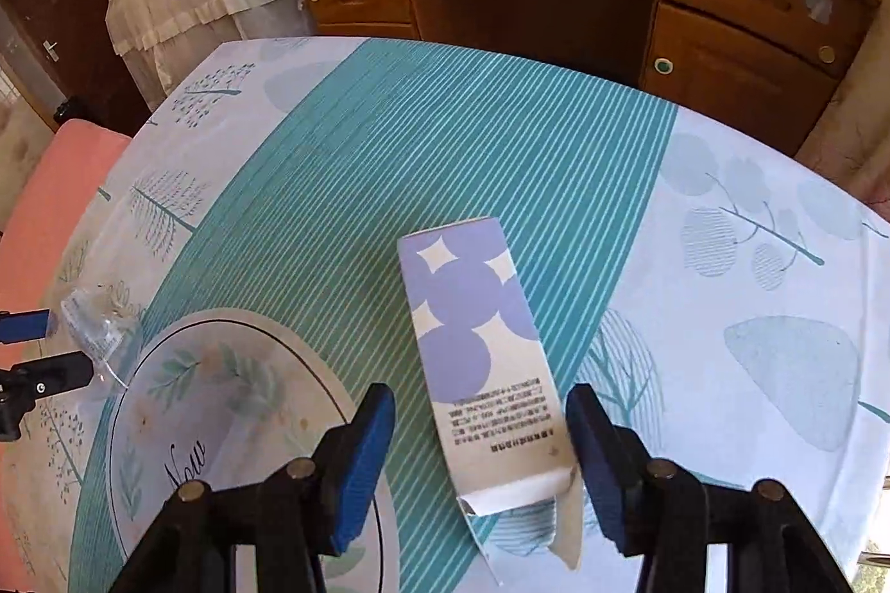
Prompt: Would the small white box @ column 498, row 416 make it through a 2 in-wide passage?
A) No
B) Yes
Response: B)

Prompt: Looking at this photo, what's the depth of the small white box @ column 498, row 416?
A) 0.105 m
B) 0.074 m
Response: A)

